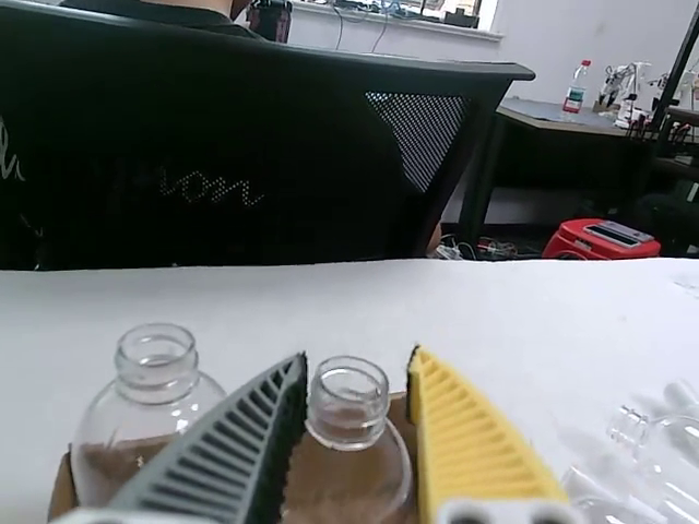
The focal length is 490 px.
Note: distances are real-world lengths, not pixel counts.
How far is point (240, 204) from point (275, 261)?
9.0cm

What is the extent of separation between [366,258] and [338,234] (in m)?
0.068

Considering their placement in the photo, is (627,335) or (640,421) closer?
(640,421)

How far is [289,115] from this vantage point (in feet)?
1.520

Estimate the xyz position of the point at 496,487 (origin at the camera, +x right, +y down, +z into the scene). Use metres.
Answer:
(0.025, 0.038, 0.084)

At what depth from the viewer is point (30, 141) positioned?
0.471m

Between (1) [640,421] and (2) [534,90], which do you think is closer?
(1) [640,421]

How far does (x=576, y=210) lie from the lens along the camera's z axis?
2.649m

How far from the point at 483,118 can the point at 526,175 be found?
2.233m

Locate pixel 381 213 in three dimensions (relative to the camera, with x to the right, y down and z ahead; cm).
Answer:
(4.0, -6.2, 60.4)

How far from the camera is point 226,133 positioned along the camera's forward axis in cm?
46.9

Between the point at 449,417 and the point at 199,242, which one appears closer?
the point at 449,417

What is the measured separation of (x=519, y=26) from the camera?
2390mm

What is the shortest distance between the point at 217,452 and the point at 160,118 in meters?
0.423

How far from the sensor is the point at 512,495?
3.21 inches

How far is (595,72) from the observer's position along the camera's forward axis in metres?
2.573

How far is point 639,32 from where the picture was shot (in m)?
2.530
